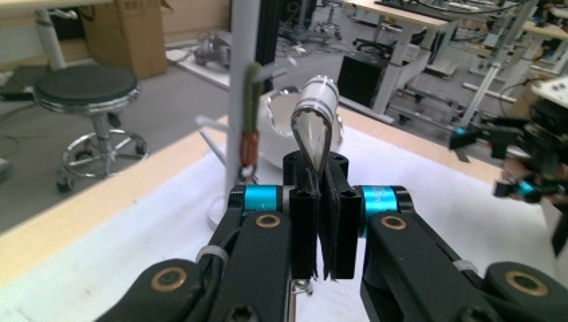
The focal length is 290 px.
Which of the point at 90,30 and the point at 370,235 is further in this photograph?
the point at 90,30

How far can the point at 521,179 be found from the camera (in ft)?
1.145

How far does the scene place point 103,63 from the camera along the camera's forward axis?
2133 millimetres

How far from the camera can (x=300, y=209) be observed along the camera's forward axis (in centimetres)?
8.2

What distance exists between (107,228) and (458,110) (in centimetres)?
251.3

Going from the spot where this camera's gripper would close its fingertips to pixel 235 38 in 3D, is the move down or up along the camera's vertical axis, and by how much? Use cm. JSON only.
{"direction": "up", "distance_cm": 10.7}

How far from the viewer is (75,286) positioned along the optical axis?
0.904 feet

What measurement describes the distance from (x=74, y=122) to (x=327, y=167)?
72.28 inches

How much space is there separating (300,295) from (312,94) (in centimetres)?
25.3

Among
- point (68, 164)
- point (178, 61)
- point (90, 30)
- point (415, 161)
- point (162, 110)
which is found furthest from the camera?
point (178, 61)

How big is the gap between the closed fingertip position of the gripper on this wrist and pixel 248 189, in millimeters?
32

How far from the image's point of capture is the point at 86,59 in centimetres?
217.4

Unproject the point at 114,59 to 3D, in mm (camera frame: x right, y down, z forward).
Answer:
(-1193, -711, 2029)

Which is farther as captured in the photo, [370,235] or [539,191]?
[539,191]

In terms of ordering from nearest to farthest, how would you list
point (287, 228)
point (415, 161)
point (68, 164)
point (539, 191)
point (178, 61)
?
point (287, 228) → point (539, 191) → point (415, 161) → point (68, 164) → point (178, 61)

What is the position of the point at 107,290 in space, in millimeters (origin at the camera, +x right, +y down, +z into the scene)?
(-170, 124, 277)

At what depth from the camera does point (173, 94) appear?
194.2cm

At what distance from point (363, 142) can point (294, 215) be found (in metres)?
0.510

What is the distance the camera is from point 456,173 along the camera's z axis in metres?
0.529

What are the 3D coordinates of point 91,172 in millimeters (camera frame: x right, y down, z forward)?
(-800, 47, 1201)

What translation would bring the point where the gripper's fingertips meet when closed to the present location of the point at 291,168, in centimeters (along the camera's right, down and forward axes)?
(-0.7, -0.5, -0.7)

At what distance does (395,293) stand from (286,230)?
1.04 inches

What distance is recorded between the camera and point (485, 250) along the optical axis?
390mm

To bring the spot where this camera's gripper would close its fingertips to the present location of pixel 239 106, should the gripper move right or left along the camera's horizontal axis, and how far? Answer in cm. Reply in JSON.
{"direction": "left", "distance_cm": 5.0}

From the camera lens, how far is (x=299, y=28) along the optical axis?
3.435m

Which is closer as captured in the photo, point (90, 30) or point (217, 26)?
point (90, 30)

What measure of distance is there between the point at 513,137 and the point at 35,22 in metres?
1.955
